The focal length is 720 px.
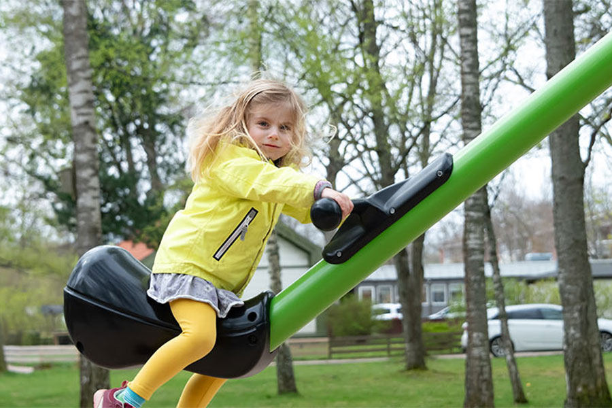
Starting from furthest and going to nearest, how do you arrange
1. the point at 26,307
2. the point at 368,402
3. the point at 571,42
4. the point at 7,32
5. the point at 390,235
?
the point at 26,307 → the point at 7,32 → the point at 368,402 → the point at 571,42 → the point at 390,235

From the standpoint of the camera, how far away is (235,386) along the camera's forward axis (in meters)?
15.5

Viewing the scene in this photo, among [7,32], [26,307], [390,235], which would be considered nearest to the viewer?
[390,235]

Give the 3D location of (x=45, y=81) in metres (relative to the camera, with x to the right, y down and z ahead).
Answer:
(-6.13, -2.89, 16.86)

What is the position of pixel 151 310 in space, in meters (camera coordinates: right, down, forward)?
(-0.44, 0.30, 2.01)

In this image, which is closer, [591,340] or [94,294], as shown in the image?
[94,294]

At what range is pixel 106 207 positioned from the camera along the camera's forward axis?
52.9 feet

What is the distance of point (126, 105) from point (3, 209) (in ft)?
15.2

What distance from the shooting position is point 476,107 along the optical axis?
8.80m

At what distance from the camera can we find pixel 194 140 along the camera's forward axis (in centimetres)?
216

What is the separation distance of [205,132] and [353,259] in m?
0.63

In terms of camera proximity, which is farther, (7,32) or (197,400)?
(7,32)

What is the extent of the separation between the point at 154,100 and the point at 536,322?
12424 mm

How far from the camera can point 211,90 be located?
529 inches

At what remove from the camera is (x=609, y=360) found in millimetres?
18625

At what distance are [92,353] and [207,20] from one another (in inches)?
577

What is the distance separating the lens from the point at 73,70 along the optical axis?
8.47 meters

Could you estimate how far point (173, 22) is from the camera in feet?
55.3

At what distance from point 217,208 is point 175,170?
52.9 feet

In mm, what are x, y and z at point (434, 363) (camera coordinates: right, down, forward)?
(3408, 4240, 19031)

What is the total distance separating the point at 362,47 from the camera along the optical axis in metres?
13.8

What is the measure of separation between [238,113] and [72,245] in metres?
24.8
